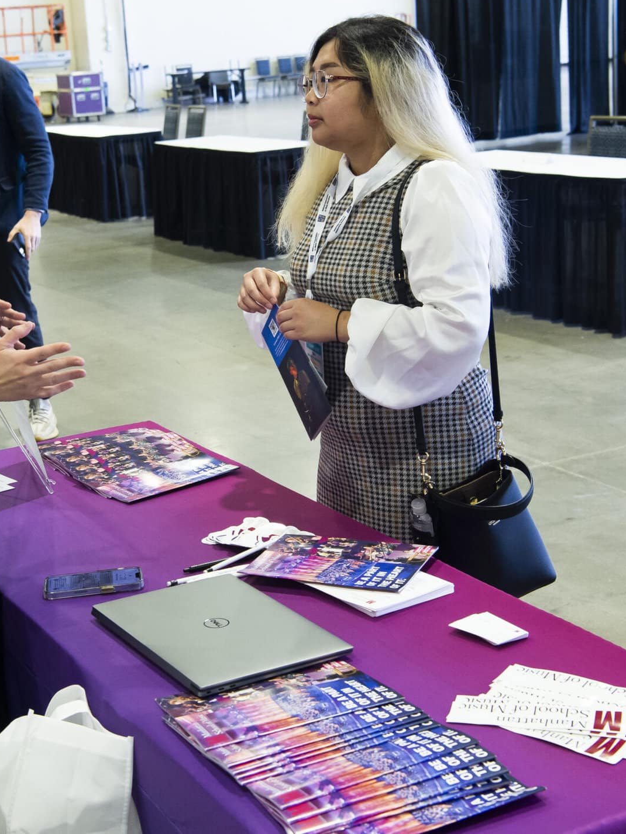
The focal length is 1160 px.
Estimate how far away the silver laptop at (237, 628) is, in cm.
145.9
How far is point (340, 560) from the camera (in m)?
1.66
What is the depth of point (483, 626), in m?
1.46
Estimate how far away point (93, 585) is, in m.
1.70
